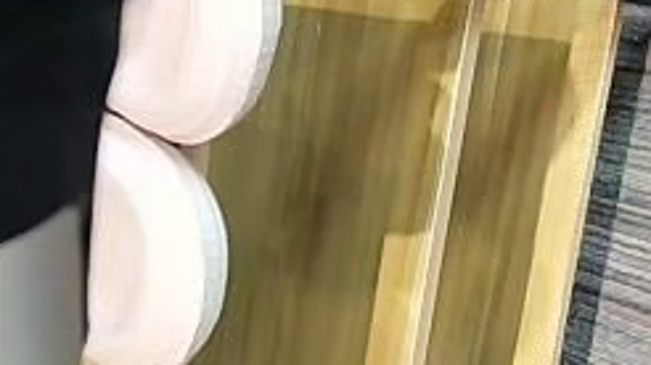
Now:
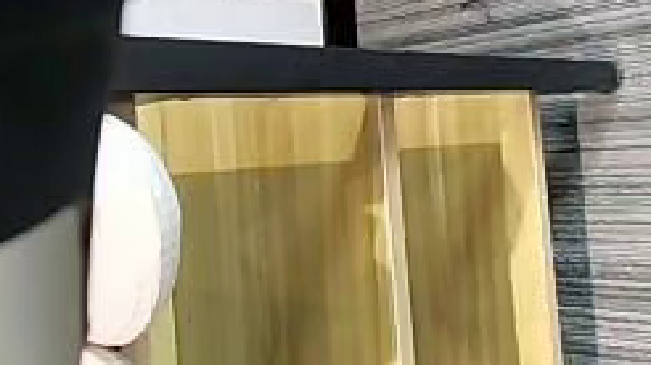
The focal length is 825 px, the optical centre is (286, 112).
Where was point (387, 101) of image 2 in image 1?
out of view
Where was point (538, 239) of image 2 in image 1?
[585, 150]
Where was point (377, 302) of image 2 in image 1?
[422, 173]
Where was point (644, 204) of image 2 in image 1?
out of view
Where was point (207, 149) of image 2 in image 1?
out of view
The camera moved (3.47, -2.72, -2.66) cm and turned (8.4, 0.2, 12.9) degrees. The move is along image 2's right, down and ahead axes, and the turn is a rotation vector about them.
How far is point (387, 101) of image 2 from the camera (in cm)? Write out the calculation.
Match in image 1: out of view, so can't triangulate
Estimated depth ≈ 48.4 cm
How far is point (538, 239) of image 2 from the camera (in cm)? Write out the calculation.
Match in image 1: (585, 150)
Lens distortion: small
With the camera's turn undone = (585, 150) rotated by (-8.4, -0.2, -12.9) degrees = (600, 203)
Disparity in x = 600 - 538 = 62 px
Pixels from centre = 600 - 286 = 314 px
Depth = (focal length * move right - pixels from centre * move ahead) / disparity = (825 * 3.47 - 314 * (-2.66)) / 62 = (2862.75 - (-835.24)) / 62 = 3697.99 / 62 = 59.6 cm
